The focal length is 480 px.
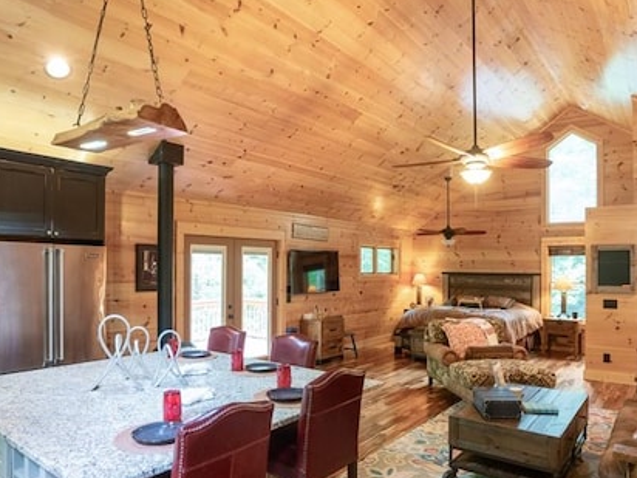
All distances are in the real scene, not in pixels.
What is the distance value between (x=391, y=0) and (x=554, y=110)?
16.8 ft

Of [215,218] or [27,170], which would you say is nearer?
[27,170]

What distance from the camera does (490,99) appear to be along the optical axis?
256 inches

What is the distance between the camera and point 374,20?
437 centimetres

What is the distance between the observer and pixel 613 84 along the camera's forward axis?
5.71 meters

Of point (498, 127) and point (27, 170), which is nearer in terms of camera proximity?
point (27, 170)

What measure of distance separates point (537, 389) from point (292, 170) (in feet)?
12.8

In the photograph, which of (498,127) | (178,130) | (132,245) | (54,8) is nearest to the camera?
(178,130)

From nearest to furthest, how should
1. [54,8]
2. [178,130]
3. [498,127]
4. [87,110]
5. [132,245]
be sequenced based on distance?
[178,130] < [54,8] < [87,110] < [132,245] < [498,127]

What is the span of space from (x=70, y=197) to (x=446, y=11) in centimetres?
380

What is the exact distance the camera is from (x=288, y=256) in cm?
754

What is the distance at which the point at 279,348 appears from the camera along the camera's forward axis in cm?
364

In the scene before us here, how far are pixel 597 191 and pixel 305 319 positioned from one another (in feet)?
18.0

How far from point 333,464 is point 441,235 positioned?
8316 millimetres

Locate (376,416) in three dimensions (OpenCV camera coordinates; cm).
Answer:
(62, 189, 493)

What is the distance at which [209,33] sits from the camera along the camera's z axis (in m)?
3.93

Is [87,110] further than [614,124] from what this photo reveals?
No

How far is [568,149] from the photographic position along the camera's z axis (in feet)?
27.7

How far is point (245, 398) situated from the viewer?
2.53 metres

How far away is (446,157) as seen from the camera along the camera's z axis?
7.59 meters

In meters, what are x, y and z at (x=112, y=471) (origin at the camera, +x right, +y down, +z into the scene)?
(-0.70, 0.79, 1.60)

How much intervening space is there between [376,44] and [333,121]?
1.14 m

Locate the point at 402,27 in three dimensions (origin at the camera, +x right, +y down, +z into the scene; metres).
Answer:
(0.79, -1.94, 4.54)
